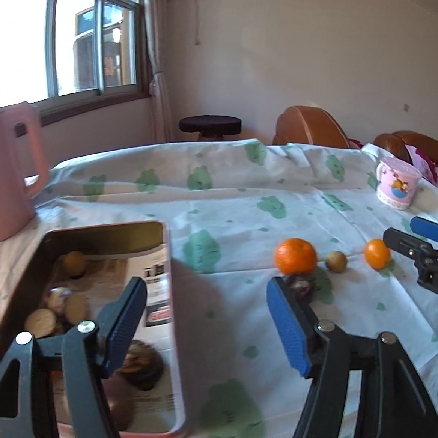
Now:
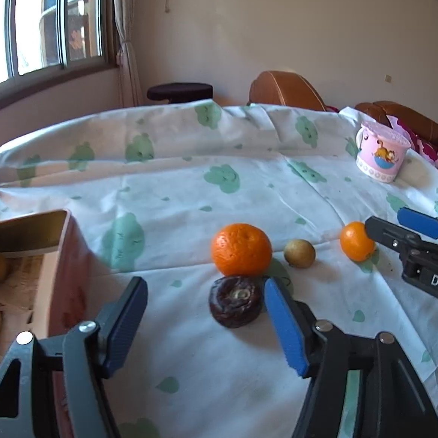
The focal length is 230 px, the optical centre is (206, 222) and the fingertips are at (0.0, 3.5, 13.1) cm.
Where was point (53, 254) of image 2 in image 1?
[139, 258]
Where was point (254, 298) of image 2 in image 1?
[310, 287]
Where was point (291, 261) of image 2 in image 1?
[330, 266]
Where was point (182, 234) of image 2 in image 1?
[249, 247]
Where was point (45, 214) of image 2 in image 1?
[136, 224]
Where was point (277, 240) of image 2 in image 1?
[318, 253]
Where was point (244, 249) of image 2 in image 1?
[300, 254]
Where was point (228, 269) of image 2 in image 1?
[289, 269]
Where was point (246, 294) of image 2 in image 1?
[304, 284]
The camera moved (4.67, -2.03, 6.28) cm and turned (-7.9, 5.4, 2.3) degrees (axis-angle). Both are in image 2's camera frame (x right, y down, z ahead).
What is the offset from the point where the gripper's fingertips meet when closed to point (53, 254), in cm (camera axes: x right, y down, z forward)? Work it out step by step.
Same point in image 1: (139, 258)
Lens distortion: too large to triangulate
Depth ~ 18.3 cm
Right of the camera ~ -14.5 cm
Down from the camera ~ 3.0 cm
From the fingertips = (right, down, depth) - fingertips = (-14.5, 3.0, 18.3) - (0.0, 3.5, 13.1) = (-14.5, -0.5, 5.2) cm
Between the fingers? no
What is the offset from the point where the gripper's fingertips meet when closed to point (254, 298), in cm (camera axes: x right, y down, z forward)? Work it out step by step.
Same point in image 1: (310, 287)
Lens distortion: large, but it has little effect on this depth
Corrected for the turn = (310, 287) rotated by (7.9, -5.4, -2.3) degrees = (284, 249)
Disparity in y = 249 - 298 = -49 px
Pixels from centre = 249 - 222 = 27 px
Depth = (focal length * move down - pixels from centre * move ahead) / disparity = (230 * (-2.03) - 27 * 6.28) / (-49) = (-466.9 - 169.56) / (-49) = -636.46 / (-49) = 13.0 cm
Right of the camera ~ 2.9 cm
Down from the camera ~ 4.5 cm
From the fingertips = (right, down, depth) - fingertips = (2.9, 4.5, 13.0) - (0.0, 3.5, 13.1) = (2.9, 1.0, -0.1) cm
Between the fingers? maybe
